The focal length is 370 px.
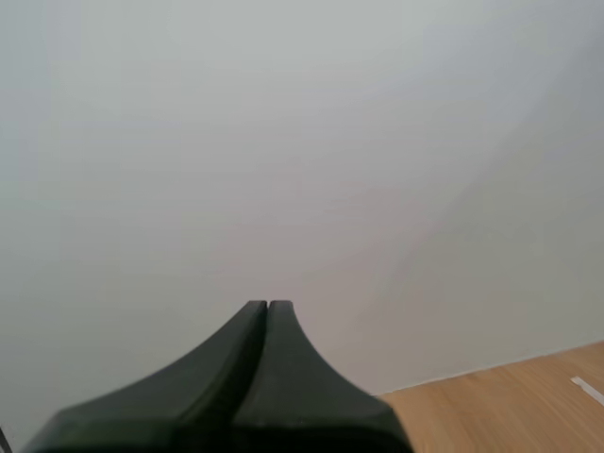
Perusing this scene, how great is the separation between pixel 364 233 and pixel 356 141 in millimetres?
120

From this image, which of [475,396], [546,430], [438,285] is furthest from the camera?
[438,285]

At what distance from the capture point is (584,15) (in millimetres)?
434

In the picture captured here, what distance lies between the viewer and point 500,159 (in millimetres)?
465

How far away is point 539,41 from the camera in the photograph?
438mm

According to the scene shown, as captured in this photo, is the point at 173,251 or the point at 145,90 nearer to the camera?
the point at 145,90

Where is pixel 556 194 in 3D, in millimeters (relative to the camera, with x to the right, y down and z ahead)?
(323, -38, 474)

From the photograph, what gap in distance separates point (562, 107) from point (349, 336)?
403 millimetres

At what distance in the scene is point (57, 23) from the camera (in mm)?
380

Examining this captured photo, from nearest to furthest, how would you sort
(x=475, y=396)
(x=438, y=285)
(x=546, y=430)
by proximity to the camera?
(x=546, y=430)
(x=475, y=396)
(x=438, y=285)

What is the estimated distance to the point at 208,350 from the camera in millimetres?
83

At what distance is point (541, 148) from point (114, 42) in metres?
0.518

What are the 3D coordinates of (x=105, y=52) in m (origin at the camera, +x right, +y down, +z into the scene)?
(-0.218, -0.185, 0.391)

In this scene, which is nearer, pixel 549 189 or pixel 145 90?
pixel 145 90

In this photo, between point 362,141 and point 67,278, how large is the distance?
1.392 feet

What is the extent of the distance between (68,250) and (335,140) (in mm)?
369

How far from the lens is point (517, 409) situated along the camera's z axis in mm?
407

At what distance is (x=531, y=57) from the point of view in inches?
17.40

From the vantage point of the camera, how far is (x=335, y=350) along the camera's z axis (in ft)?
1.696

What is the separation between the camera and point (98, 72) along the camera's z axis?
0.396m

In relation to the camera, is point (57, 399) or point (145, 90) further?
point (57, 399)

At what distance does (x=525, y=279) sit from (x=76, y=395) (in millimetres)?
651

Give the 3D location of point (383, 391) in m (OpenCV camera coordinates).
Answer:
(0.100, 0.223, 0.487)
